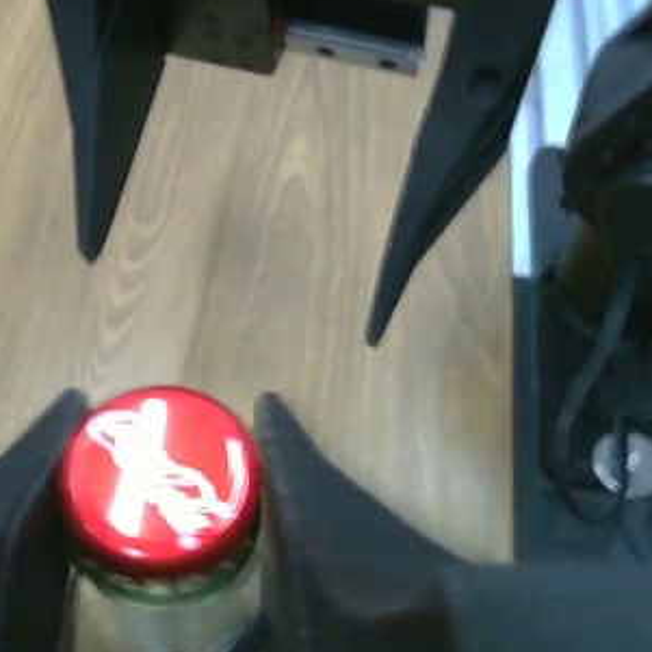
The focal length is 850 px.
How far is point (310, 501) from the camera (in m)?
0.094
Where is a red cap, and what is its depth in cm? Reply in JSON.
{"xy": [161, 466], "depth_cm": 11.2}
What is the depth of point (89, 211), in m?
0.256
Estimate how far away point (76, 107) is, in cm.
24.3
